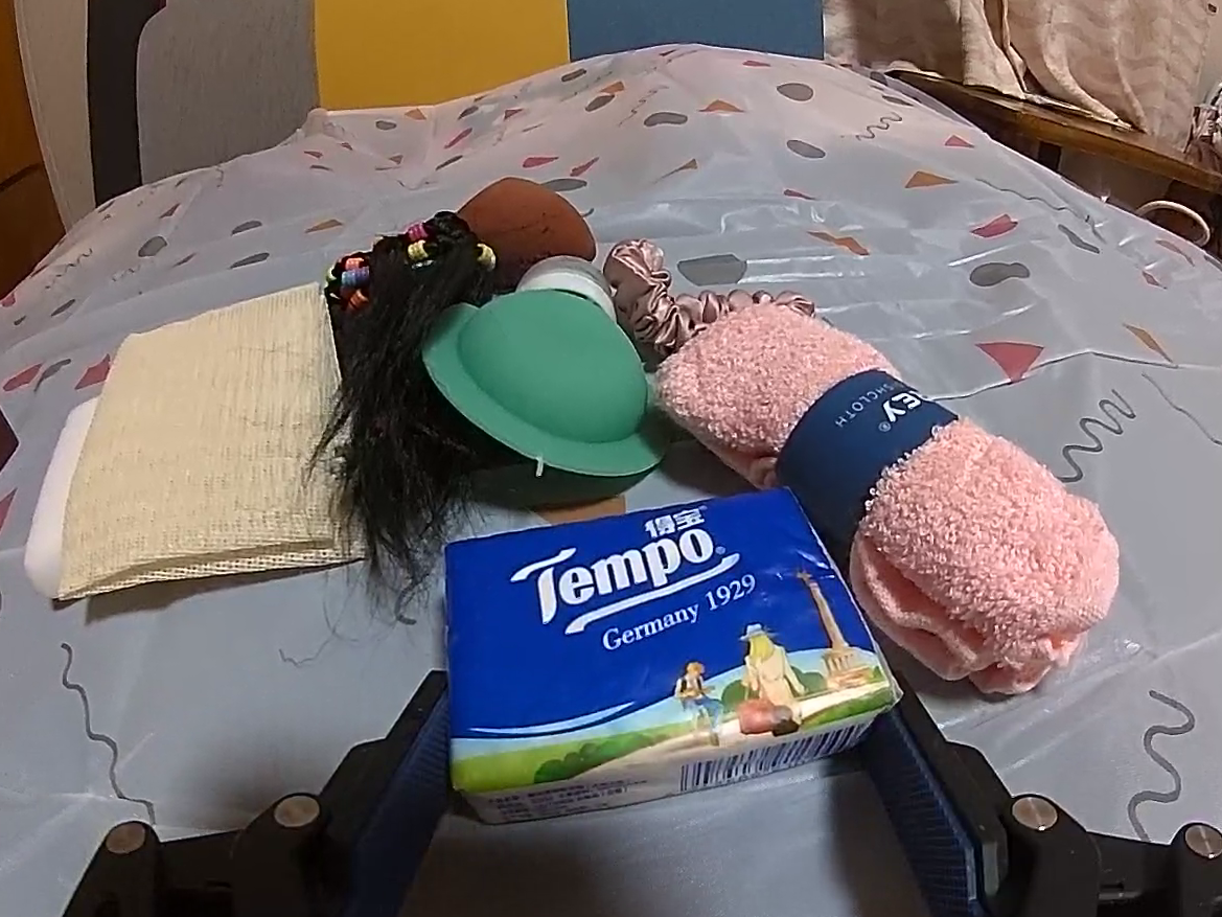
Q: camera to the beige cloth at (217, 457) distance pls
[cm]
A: About 14.1 cm.
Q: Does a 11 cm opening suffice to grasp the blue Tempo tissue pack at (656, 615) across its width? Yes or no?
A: Yes.
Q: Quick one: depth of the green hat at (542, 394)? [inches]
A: About 6.0 in.
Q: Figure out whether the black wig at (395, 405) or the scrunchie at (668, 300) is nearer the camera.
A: The black wig.
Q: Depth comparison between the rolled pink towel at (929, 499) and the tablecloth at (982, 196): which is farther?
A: The tablecloth.
